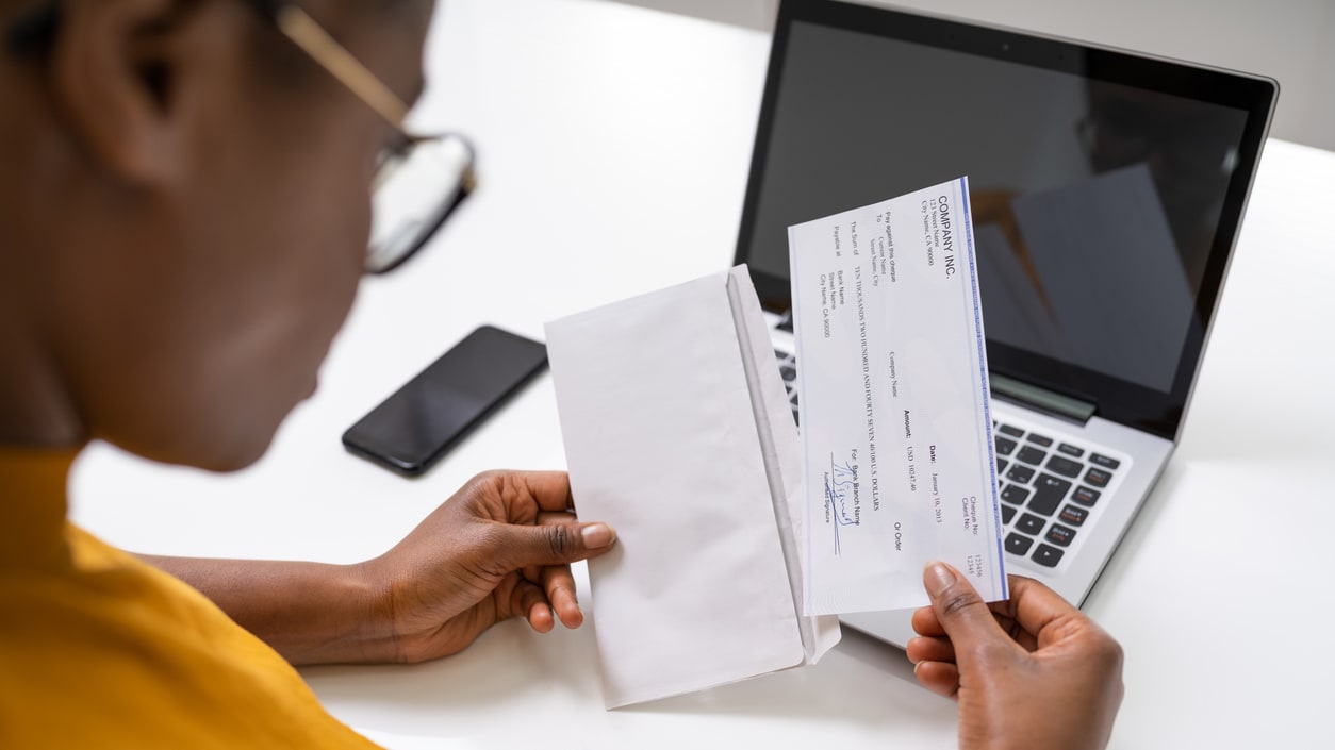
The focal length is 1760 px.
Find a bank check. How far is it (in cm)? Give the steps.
Pixel: (892, 402)
Endpoints: (888, 202), (900, 606)
Size in pixels = √((900 − 888)² + (606 − 202)²) = 404 px
Actual size ≈ 18.6 cm
Depth = focal length × actual size ÷ size in pixels = 1760 × 18.6 ÷ 404 = 81.0 cm
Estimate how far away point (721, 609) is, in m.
0.857
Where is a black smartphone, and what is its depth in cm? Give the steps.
Pixel: (445, 400)
Endpoints: (364, 456), (536, 342)
Size in pixels = √((536 − 364)² + (456 − 342)²) = 206 px
Actual size ≈ 12.5 cm
Depth = focal length × actual size ÷ size in pixels = 1760 × 12.5 ÷ 206 = 106.8 cm
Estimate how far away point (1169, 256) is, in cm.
92.6
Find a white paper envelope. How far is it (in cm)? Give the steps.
Pixel: (687, 488)
Endpoints: (658, 293), (714, 685)
Size in pixels = √((714 − 658)² + (685 − 293)²) = 396 px
Actual size ≈ 19.6 cm
Depth = focal length × actual size ÷ size in pixels = 1760 × 19.6 ÷ 396 = 87.1 cm
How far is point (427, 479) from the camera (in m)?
1.015
